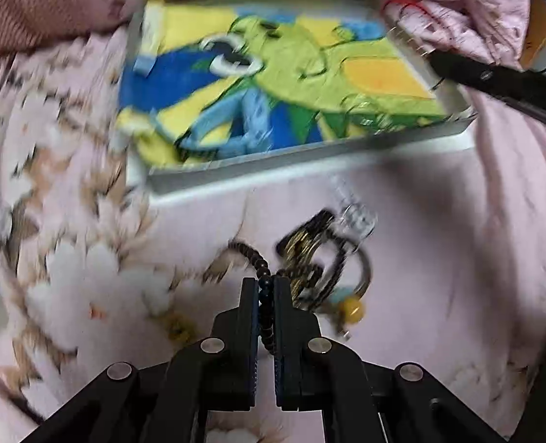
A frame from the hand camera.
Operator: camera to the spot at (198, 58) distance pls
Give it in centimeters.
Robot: About 28.2cm
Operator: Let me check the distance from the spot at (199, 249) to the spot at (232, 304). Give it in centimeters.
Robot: About 4.5cm
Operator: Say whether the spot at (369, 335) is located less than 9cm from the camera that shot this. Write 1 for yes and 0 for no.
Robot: 0
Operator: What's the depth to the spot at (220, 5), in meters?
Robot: About 0.300m
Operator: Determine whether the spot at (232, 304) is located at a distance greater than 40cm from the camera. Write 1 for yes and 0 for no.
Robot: 0
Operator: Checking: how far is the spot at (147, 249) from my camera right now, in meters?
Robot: About 0.194m
